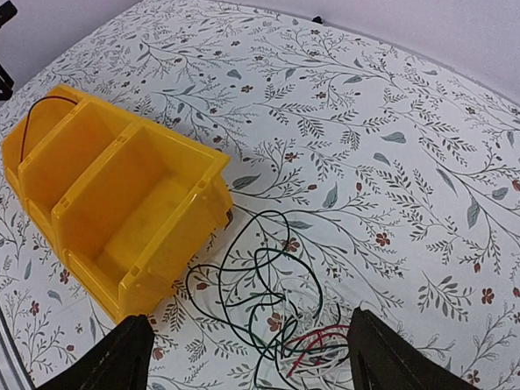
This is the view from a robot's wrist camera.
does the gripper need to shift left to line up with the yellow bin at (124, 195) Answer: yep
How far should I advance the hand so its fingertips are level with the yellow bin? Use a full sentence. Answer: In the pointing direction, the distance still to close between the jaws and the yellow bin is 0.213 metres.
